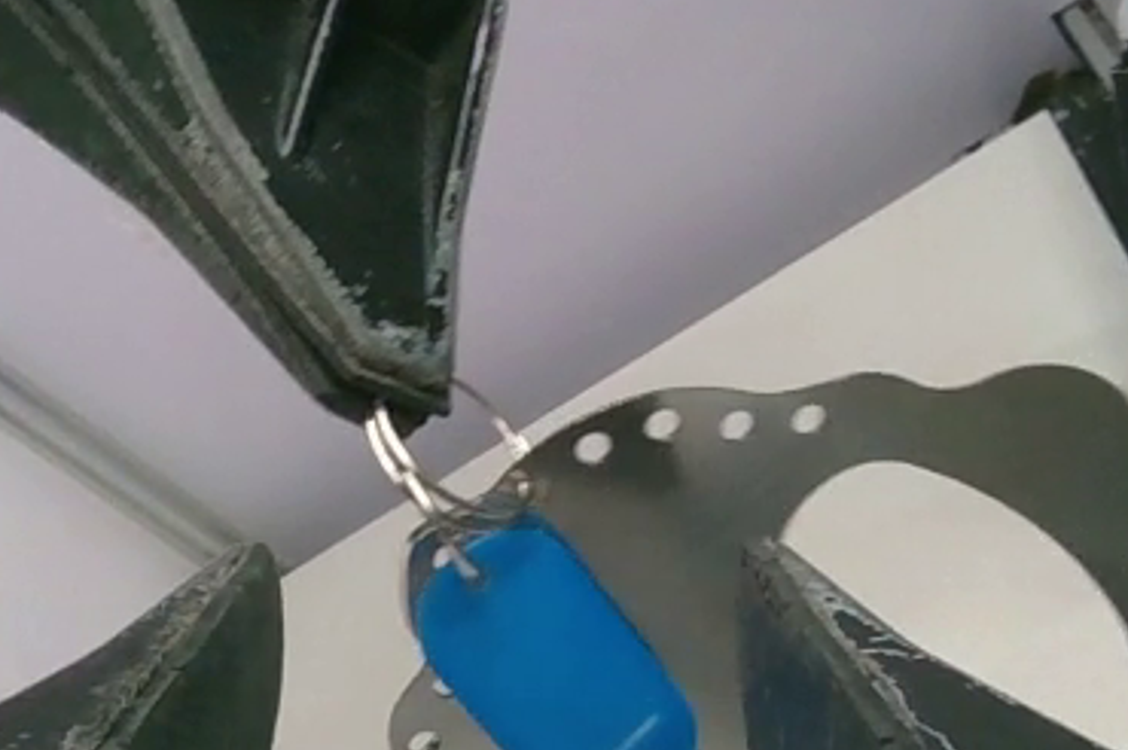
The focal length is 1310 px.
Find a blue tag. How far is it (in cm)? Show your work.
Pixel: (547, 666)
Edge pixels: (492, 736), (628, 623)
Size in the image = sqrt((628 - 492)^2 + (736 - 623)^2) = 177 px
Real size: about 2.2 cm
Depth = focal length * real size / size in the image = 1310 * 2.2 / 177 = 16.3 cm
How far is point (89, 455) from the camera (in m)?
1.006
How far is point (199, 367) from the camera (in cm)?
97.1
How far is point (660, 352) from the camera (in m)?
0.858
